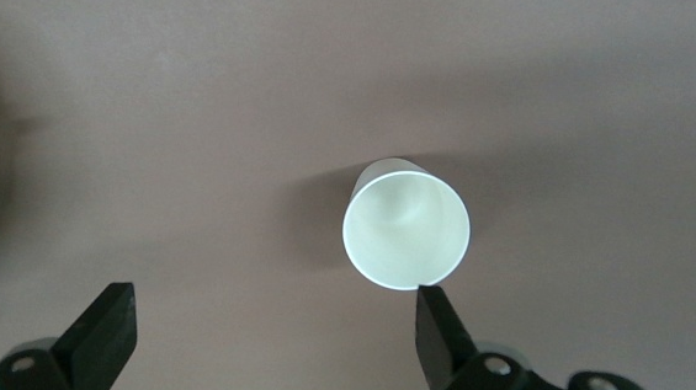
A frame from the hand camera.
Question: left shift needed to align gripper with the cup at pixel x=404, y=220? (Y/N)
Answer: N

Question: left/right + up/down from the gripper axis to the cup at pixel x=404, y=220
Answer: Shift 8.7 cm to the right and 2.7 cm down.

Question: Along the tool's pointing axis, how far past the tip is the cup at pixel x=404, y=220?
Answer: The cup at pixel x=404, y=220 is 20.9 cm ahead.

